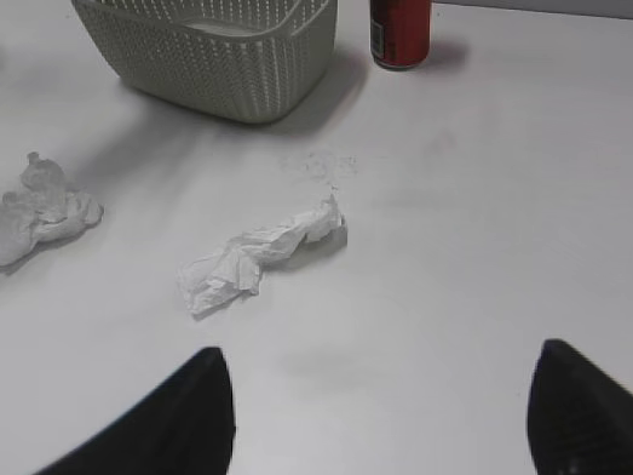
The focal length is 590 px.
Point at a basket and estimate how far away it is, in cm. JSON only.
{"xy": [235, 59], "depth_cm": 44.1}
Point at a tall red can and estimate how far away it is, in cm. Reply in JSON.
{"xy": [400, 21], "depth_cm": 51.6}
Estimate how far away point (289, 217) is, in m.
0.421
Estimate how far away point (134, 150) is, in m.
0.486
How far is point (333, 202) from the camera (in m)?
0.407
